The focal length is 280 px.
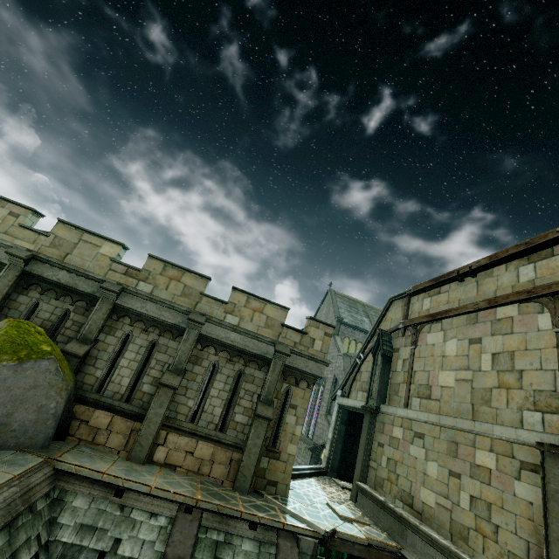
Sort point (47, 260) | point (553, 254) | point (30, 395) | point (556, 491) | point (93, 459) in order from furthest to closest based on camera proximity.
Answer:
point (47, 260) → point (553, 254) → point (93, 459) → point (30, 395) → point (556, 491)

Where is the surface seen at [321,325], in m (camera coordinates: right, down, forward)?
(1.83, 1.98, 12.06)

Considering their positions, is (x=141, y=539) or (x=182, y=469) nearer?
(x=141, y=539)

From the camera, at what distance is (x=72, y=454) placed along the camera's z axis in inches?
307

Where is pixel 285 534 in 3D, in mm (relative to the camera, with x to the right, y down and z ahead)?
(164, 7366, 8086)

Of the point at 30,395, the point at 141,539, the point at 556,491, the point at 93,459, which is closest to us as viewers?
the point at 556,491

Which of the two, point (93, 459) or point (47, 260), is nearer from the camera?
point (93, 459)

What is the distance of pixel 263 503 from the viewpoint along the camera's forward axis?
352 inches

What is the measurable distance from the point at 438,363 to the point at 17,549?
1303 cm

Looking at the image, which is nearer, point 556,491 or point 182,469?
point 556,491

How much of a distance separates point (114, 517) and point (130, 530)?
512 millimetres

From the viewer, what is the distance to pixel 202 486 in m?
8.62

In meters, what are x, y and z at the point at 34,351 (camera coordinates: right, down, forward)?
(-6.84, 2.01, 7.81)

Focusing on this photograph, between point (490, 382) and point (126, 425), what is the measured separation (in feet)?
39.1

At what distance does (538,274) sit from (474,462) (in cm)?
609

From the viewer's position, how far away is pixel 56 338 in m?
9.59

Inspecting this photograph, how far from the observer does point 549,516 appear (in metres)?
6.00

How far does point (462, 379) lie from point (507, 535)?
14.0ft

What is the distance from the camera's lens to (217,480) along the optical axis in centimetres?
929

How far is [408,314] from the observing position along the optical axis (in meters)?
14.3

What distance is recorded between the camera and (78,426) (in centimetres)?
882

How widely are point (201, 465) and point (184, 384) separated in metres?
2.65

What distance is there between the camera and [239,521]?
7.95 m
